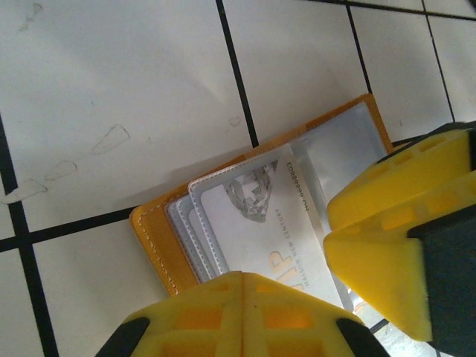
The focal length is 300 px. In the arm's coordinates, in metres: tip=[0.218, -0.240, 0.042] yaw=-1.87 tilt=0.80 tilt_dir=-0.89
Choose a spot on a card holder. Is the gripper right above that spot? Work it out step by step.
Card holder: at (159, 239)
Spot straight below the gripper: (207, 276)
Error right in the picture: about -0.018 m
Error up in the picture: about 0.014 m
Picture right, in the arm's axes = (cos(yaw), sin(yaw)) = (cos(-1.87), sin(-1.87)) = (-0.295, -0.956)
Picture up, in the arm's axes = (-sin(yaw), cos(yaw)) = (0.956, -0.295)
Move = error right * picture right + error up * picture up = -0.018 * (-0.295, -0.956) + 0.014 * (0.956, -0.295) = (0.019, 0.013) m
Target = tip + move = (0.218, -0.240) + (0.019, 0.013) = (0.237, -0.227) m
Length of the move = sqrt(0.019^2 + 0.013^2) = 0.023 m
Lined up (within 0.02 m)? 0.023 >= 0.02, so no
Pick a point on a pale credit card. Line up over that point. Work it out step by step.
Pale credit card: at (262, 213)
Spot straight below the gripper: (207, 276)
Error right in the picture: about 0.025 m
Error up in the picture: about 0.025 m
Picture right, in the arm's axes = (cos(yaw), sin(yaw)) = (cos(-1.87), sin(-1.87)) = (-0.295, -0.956)
Picture up, in the arm's axes = (-sin(yaw), cos(yaw)) = (0.956, -0.295)
Move = error right * picture right + error up * picture up = 0.025 * (-0.295, -0.956) + 0.025 * (0.956, -0.295) = (0.017, -0.031) m
Target = tip + move = (0.218, -0.240) + (0.017, -0.031) = (0.235, -0.271) m
Length of the move = sqrt(0.017^2 + (-0.031)^2) = 0.035 m
Lined up already (within 0.02 m)? 0.035 >= 0.02, so no
